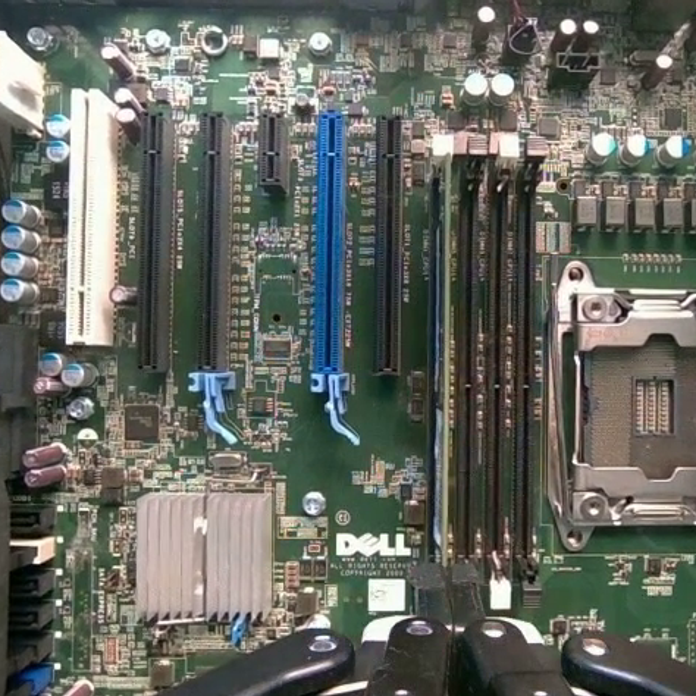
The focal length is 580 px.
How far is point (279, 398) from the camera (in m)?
0.208
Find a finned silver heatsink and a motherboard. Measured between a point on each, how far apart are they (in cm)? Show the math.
Finned silver heatsink: pixel (204, 544), depth ≈ 20.0 cm
Motherboard: pixel (455, 285), depth ≈ 20.8 cm
Offset across the image ≈ 12.6 cm
Depth offset = 20.8 − 20.0 = 0.8 cm
Total distance = √(offset across the image² + depth offset²) = √(12.6² + 0.8²) = 12.6 cm
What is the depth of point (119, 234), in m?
0.206
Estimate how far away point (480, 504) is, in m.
0.205
